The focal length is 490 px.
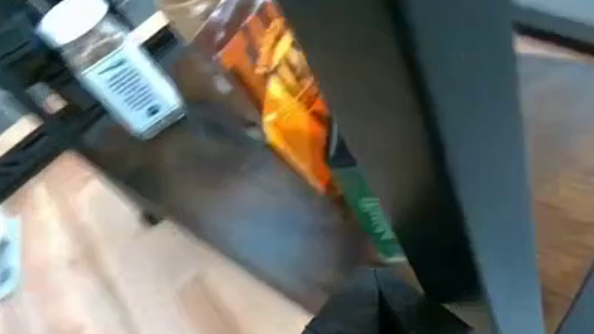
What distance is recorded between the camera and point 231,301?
41.5 cm

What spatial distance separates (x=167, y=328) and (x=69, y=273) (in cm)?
17.0

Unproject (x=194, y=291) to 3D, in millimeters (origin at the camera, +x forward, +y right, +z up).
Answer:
(441, -93, -114)

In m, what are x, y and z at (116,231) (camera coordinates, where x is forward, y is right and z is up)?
(0.543, -0.198, -0.072)

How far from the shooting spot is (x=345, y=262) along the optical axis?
0.246m

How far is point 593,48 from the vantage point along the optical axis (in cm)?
41.4

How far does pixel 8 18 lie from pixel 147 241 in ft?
1.063

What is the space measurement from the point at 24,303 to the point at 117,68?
331mm

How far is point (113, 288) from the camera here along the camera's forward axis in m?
0.489

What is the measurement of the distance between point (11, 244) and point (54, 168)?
0.412ft

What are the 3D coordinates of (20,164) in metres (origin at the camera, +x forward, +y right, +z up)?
(0.688, -0.377, 0.003)

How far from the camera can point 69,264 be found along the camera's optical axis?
0.541 metres

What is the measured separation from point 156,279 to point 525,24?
43.1cm

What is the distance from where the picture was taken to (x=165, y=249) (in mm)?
491

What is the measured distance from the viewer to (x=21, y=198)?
2.211ft

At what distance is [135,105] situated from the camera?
0.367m

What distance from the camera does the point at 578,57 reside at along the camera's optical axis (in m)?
0.423
